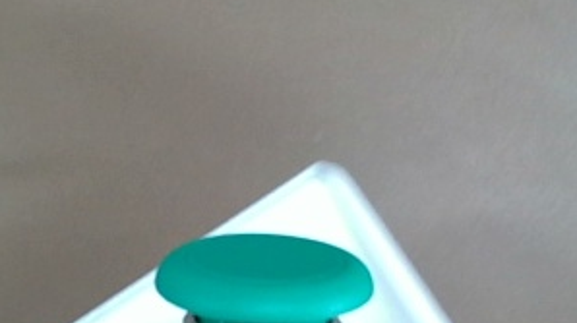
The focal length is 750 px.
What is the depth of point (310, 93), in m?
0.339
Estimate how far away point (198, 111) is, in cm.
34.6
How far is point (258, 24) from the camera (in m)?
0.344
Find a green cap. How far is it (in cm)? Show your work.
Pixel: (260, 289)
Edge pixels: (159, 292), (372, 292)
Size in pixels = 372 − 159 = 213 px
Actual size ≈ 3.8 cm
Depth = focal length × actual size ÷ size in pixels = 750 × 3.8 ÷ 213 = 13.4 cm
